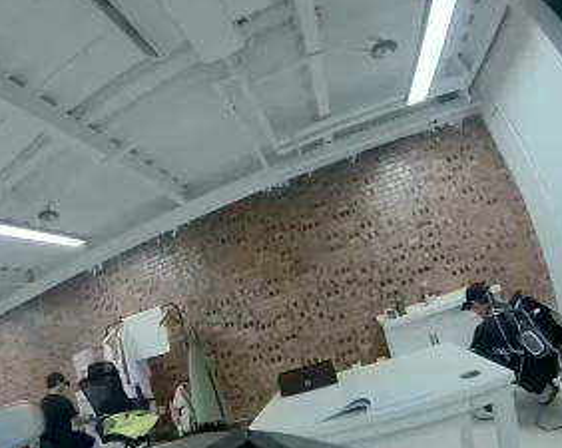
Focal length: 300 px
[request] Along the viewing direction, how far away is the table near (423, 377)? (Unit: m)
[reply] 0.82 m, roughly.
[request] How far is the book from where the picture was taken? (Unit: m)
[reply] 0.71 m or so.
